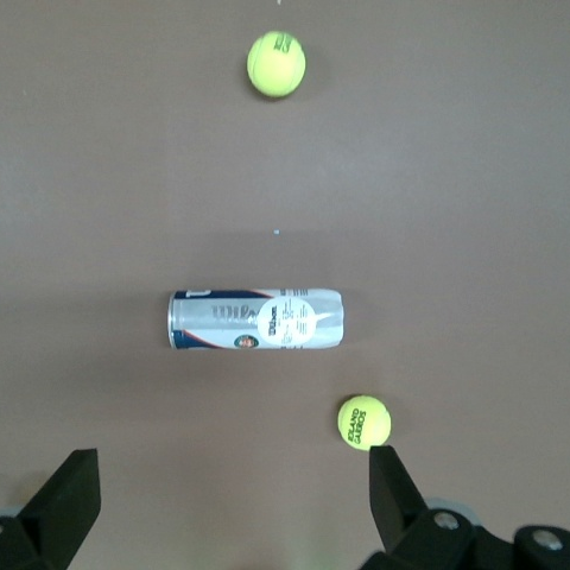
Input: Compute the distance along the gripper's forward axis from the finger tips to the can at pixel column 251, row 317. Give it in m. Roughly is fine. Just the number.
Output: 0.39
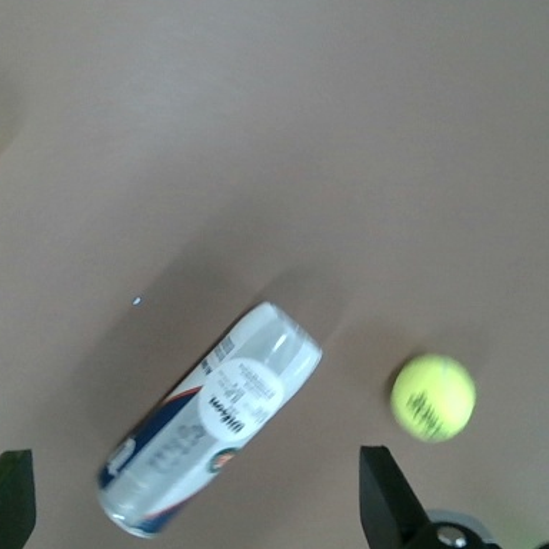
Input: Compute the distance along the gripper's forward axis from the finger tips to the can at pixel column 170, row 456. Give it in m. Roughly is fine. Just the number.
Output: 0.26
